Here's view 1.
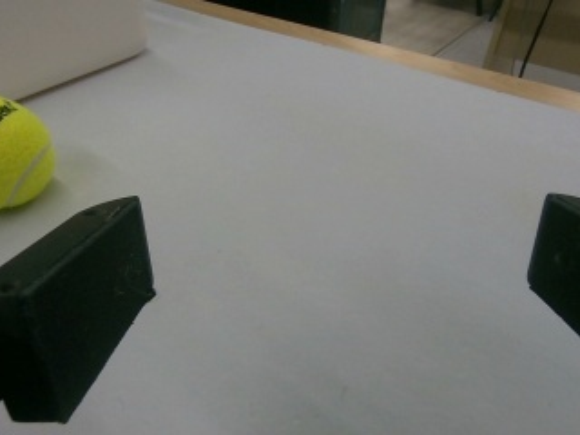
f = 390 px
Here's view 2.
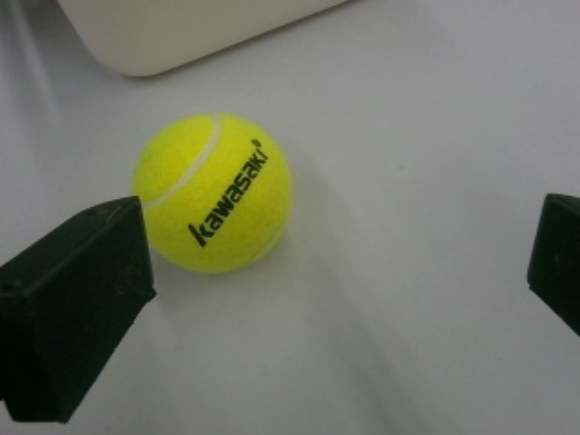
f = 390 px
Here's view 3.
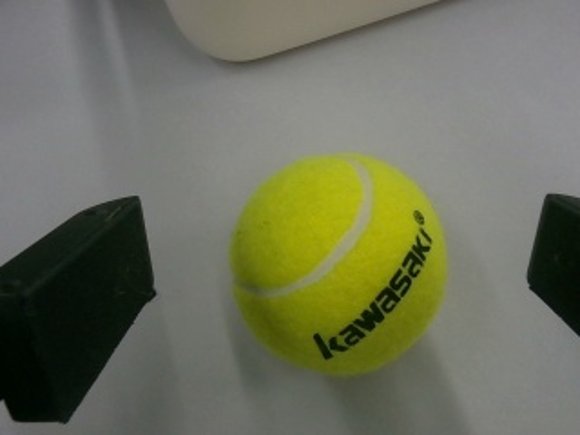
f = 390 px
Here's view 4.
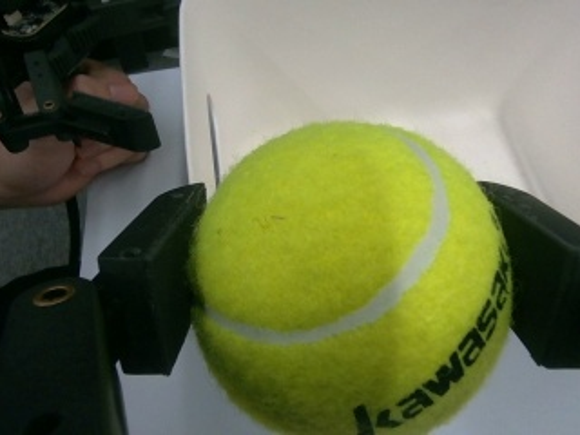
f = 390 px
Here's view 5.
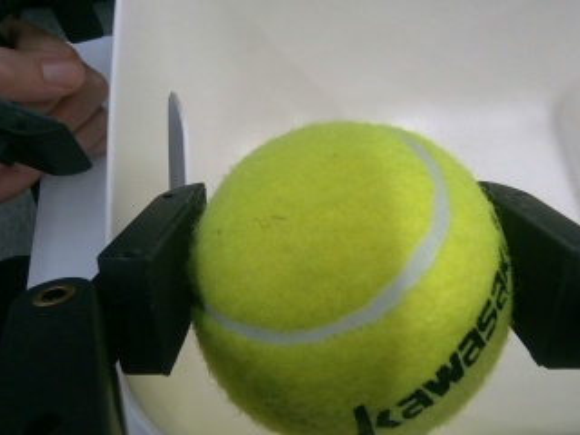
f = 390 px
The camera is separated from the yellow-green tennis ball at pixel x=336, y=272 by 7 centimetres.
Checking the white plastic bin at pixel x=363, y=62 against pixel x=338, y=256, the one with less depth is pixel x=338, y=256.
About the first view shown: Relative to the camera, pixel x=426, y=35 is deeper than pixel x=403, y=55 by 175 centimetres.
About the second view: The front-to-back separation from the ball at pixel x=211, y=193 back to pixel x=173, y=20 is 8 centimetres.
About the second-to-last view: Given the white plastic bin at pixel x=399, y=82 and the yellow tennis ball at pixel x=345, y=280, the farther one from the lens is the white plastic bin.
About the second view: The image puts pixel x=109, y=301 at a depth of 8 centimetres.
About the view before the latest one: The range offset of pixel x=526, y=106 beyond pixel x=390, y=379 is 24 centimetres.
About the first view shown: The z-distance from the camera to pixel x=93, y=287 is 7 centimetres.
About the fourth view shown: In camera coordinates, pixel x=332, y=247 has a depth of 7 centimetres.
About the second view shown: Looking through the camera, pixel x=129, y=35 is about 22 centimetres away.
